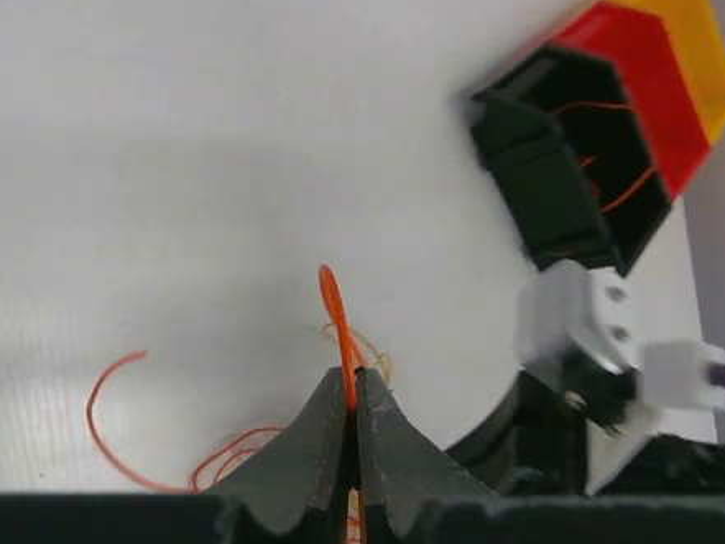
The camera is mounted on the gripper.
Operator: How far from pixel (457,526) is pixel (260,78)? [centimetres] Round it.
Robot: ~40 centimeters
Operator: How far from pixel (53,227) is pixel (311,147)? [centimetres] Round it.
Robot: ~17 centimeters
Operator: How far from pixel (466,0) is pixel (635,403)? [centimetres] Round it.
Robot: ~43 centimeters
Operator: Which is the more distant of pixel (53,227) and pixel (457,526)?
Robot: Pixel (53,227)
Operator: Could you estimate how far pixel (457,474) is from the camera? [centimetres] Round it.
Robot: ~8 centimeters
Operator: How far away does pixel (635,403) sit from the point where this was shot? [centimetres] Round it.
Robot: ~20 centimeters
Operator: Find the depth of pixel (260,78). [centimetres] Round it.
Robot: ~40 centimeters
